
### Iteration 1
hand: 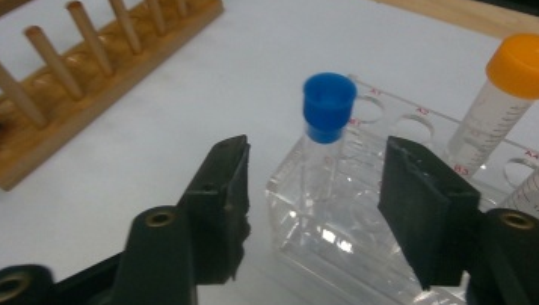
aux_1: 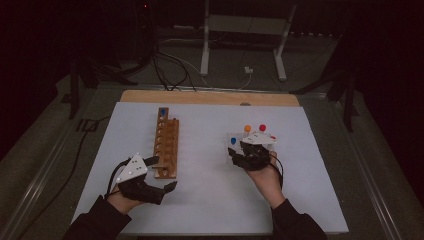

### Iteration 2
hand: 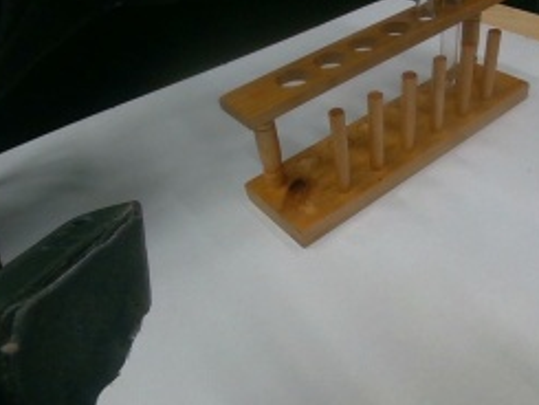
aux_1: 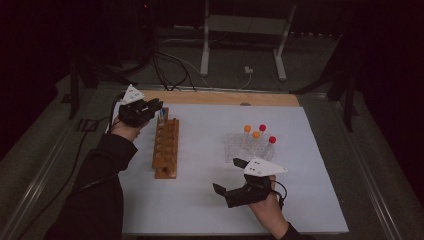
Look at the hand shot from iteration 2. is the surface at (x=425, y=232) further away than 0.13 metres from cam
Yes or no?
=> Yes.
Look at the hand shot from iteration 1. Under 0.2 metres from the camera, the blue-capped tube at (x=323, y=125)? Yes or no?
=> Yes.
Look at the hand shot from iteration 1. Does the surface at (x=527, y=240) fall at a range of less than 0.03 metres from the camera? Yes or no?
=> No.
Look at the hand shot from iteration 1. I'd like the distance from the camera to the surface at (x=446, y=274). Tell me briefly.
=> 0.074 metres or so.
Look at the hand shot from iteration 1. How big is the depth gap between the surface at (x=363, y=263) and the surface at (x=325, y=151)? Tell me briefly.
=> About 0.064 metres.
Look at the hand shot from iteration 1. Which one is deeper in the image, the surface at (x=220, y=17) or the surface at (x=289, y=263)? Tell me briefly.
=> The surface at (x=220, y=17), I'd say.
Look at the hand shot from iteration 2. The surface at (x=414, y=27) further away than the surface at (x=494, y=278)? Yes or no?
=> Yes.
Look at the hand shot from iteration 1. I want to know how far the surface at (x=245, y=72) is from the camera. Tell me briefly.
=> Somewhere near 0.279 metres.
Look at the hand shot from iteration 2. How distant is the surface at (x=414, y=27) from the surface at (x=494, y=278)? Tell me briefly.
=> About 0.176 metres apart.
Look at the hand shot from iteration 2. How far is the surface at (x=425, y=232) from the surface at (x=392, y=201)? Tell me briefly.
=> Somewhere around 0.035 metres.
